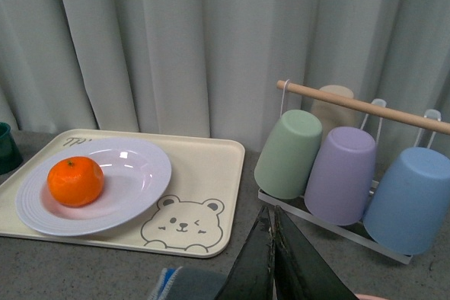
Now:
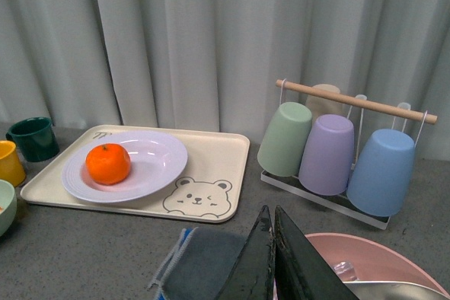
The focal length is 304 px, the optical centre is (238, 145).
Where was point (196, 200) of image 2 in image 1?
[181, 226]
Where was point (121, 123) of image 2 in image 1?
[96, 127]
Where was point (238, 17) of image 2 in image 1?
[231, 5]
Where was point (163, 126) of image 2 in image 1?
[145, 130]
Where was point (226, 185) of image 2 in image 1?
[217, 206]
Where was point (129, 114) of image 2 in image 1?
[105, 118]
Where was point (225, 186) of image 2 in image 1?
[215, 208]
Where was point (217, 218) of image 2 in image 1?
[206, 251]
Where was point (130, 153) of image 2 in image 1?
[103, 166]
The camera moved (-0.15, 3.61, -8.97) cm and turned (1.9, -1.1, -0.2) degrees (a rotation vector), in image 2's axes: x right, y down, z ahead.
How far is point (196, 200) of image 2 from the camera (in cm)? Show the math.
In image 1: (181, 226)
Lens distortion: small
Corrected for the turn = (181, 226) rotated by (-1.9, 1.1, 0.2) degrees = (186, 236)
Parallax in y = 236 - 200 = 36 px
Pixels from centre = 236 - 145 = 91 px
Depth = (focal length × move down - pixels from centre × move ahead) / parallax = (304 × 3.61 - 91 × (-8.97)) / 36 = (1097.44 - (-816.27)) / 36 = 1913.71 / 36 = 53.2 cm
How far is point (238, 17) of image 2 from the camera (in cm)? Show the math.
In image 1: (231, 5)
Lens distortion: small
Corrected for the turn = (231, 5) rotated by (-1.9, 1.1, 0.2) degrees = (237, 17)
Parallax in x = 237 - 238 = -1 px, too small to triangulate
Estimated depth ≈ 56.7 cm
